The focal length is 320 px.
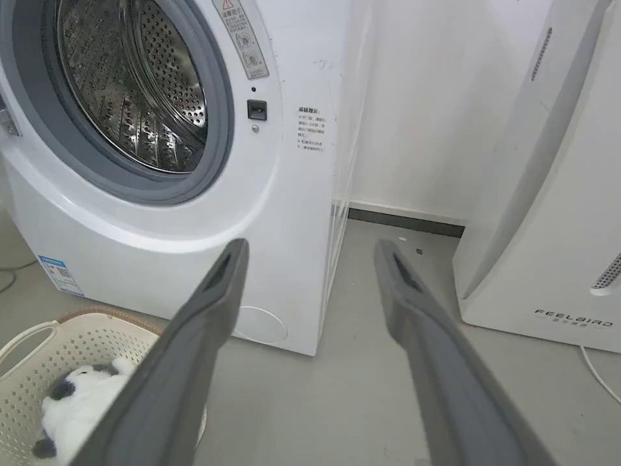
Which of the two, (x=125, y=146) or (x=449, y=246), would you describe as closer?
(x=125, y=146)

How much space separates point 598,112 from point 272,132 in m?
0.421

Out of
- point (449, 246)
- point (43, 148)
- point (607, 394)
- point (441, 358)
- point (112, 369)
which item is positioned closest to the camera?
point (441, 358)

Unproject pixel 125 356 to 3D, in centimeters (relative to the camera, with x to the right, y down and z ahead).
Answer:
(-34.3, 23.0, 58.0)

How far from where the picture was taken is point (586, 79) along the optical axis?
0.398m

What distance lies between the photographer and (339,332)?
701 millimetres

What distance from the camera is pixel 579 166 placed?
1.463 feet

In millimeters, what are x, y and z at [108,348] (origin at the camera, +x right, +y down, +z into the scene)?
(-372, 213, 574)

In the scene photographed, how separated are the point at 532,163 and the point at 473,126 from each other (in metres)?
0.310

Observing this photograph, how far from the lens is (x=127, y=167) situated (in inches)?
21.52

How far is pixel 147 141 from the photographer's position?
0.621 metres

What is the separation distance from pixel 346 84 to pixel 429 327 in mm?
312

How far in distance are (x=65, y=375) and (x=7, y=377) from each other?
0.095 m

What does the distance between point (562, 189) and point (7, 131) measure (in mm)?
857

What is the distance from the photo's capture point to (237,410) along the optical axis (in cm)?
56.1

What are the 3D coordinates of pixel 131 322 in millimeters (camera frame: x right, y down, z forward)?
(-296, 148, 518)

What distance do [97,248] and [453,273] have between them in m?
0.827

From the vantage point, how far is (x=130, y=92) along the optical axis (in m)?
0.620

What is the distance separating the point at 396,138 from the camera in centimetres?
83.8

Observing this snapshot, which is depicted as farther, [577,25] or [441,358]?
[577,25]

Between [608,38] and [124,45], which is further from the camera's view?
[124,45]

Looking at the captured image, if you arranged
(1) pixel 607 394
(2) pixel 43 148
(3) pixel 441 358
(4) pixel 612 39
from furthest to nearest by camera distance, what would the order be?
(1) pixel 607 394 → (2) pixel 43 148 → (4) pixel 612 39 → (3) pixel 441 358

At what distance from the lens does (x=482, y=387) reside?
0.065 m
